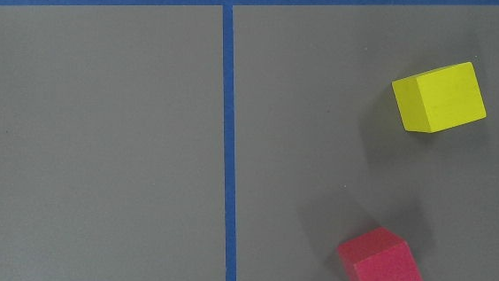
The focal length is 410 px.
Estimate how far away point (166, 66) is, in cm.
38.8
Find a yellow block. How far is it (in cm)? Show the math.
Pixel: (441, 98)
Edge pixels: (431, 70), (447, 128)
Apparent size = sqrt((447 - 431)^2 + (128 - 70)^2) = 60 px
Real size: about 5.1 cm
Depth = focal length * real size / apparent size = 410 * 5.1 / 60 = 34.9 cm
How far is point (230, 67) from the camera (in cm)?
39.0
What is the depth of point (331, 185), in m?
0.392
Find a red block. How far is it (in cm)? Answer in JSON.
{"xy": [378, 260], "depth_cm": 34.3}
